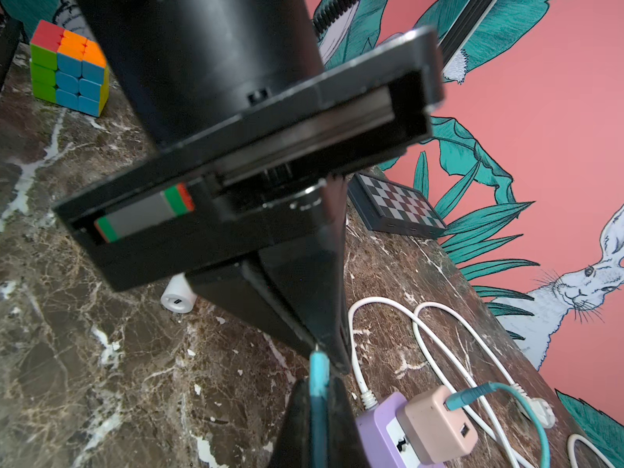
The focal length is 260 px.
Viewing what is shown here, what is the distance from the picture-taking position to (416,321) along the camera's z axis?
363 millimetres

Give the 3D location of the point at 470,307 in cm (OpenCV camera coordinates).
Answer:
(30.2, 13.2, 49.2)

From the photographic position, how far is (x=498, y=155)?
56.2cm

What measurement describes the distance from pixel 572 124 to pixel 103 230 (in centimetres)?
69.4

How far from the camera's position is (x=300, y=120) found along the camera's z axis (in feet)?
0.178

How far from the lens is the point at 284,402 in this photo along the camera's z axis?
8.43 inches

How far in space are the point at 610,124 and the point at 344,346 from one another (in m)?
0.636

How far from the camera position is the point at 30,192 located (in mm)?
220

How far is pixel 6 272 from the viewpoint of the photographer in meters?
0.179

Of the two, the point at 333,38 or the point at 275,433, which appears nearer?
the point at 275,433

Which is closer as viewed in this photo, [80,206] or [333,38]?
[80,206]

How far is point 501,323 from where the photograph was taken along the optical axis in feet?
1.803

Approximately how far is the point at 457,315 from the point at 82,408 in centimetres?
47.9

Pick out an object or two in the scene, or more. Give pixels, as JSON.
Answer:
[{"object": "teal cable", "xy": [318, 367]}]

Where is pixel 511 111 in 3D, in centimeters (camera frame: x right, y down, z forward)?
(41.6, -23.8, 54.7)

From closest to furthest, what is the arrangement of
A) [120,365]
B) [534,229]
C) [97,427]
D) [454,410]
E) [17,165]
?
[97,427]
[120,365]
[454,410]
[17,165]
[534,229]

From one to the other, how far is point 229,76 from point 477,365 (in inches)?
18.81

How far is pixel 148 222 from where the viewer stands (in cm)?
6.4
